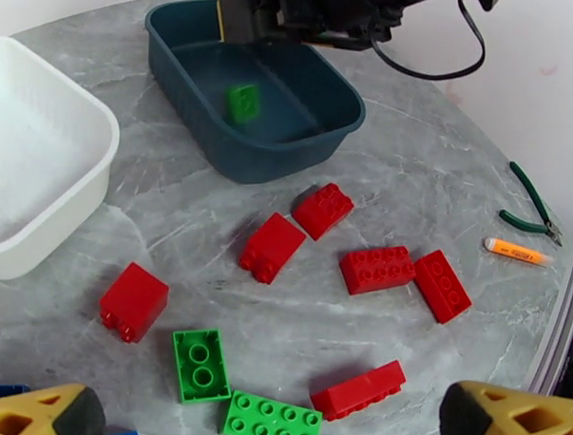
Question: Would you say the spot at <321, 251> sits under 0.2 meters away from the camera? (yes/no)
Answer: No

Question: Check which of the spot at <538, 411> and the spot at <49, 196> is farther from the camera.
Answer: spot at <49, 196>

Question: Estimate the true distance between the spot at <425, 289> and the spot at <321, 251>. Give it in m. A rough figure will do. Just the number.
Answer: 0.10

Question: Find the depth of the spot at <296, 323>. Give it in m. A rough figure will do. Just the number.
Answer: 0.30

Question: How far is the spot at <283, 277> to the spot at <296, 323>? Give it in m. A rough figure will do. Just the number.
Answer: 0.04

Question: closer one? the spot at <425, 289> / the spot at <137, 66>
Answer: spot at <425, 289>

